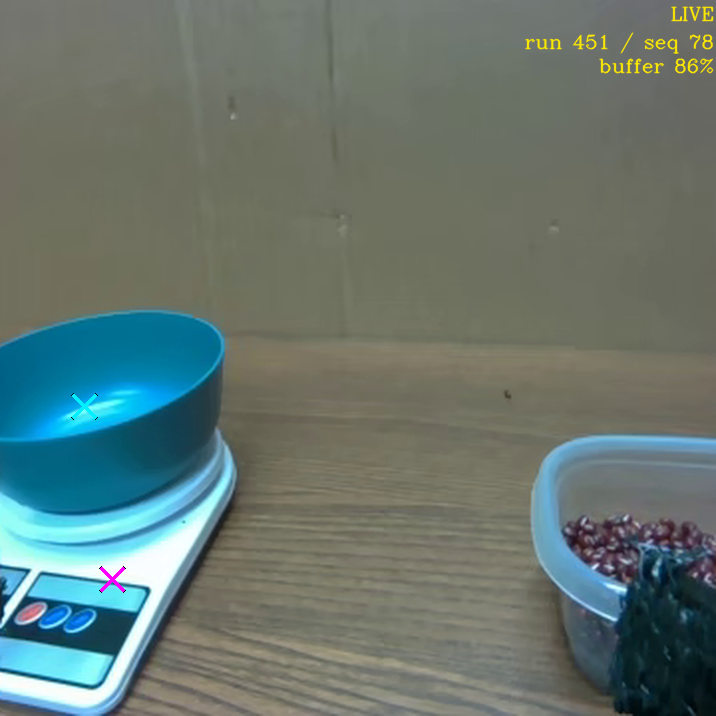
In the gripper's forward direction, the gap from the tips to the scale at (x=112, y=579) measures 0.184 metres.
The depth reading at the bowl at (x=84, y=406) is 0.457 metres.
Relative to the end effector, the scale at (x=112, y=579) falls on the left.
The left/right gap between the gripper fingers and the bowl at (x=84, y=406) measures 0.166 metres left.
